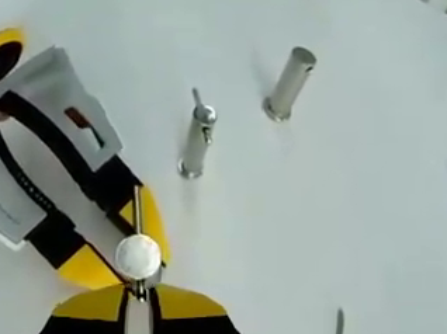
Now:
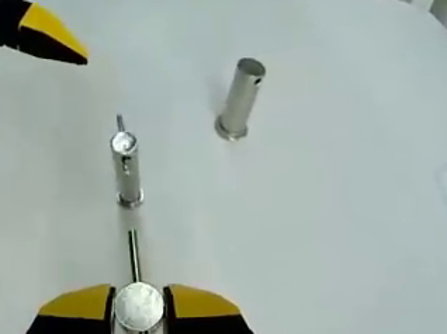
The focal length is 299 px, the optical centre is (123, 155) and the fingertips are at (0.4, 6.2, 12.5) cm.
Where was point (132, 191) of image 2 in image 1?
[194, 162]
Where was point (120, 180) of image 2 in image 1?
[187, 150]
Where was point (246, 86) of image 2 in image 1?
[297, 73]
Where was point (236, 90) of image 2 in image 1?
[288, 76]
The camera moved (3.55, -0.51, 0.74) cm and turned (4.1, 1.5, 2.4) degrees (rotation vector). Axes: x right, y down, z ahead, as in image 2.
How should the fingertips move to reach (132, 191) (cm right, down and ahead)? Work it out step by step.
Match in image 1: (194, 162)
Lens distortion: small
With the camera's turn undone = (194, 162) rotated by (-4.1, -1.5, -2.4) degrees = (187, 181)
Shift in x = 187 − 132 = 55 px
Pixels from centre = 187 − 123 = 64 px
Depth = (focal length × move right − pixels from centre × move ahead) ÷ shift = (299 × 3.55 − 64 × 0.74) ÷ 55 = (1061.45 − 47.36) ÷ 55 = 1014.09 ÷ 55 = 18.4 cm
Right of the camera = (x − centre x) × depth ÷ focal length = (132 − 123) × 18.4 ÷ 299 = 0.6 cm
Down from the camera = (y − centre y) × depth ÷ focal length = (191 − 155) × 18.4 ÷ 299 = 2.2 cm
From the fingertips = (right, down, depth) − fingertips = (0.6, 2.2, 18.4) − (0.4, 6.2, 12.5) = (0.2, -4.0, 5.9) cm
Would the fingertips close on that exact spot? no
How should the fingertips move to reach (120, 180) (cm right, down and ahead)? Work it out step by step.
Match in image 1: (187, 150)
Lens distortion: small
With the camera's turn undone = (187, 150) rotated by (-4.1, -1.5, -2.4) degrees = (179, 169)
Shift in x = 179 − 120 = 59 px
Pixels from centre = 179 − 123 = 56 px
Depth = (focal length × move right − pixels from centre × move ahead) ÷ shift = (299 × 3.55 − 56 × 0.74) ÷ 59 = (1061.45 − 41.44) ÷ 59 = 1020.01 ÷ 59 = 17.3 cm
Right of the camera = (x − centre x) × depth ÷ focal length = (120 − 123) × 17.3 ÷ 299 = -0.2 cm
Down from the camera = (y − centre y) × depth ÷ focal length = (180 − 155) × 17.3 ÷ 299 = 1.4 cm
From the fingertips = (right, down, depth) − fingertips = (-0.2, 1.4, 17.3) − (0.4, 6.2, 12.5) = (-0.6, -4.8, 4.8) cm
Would the fingertips close on that exact spot? no
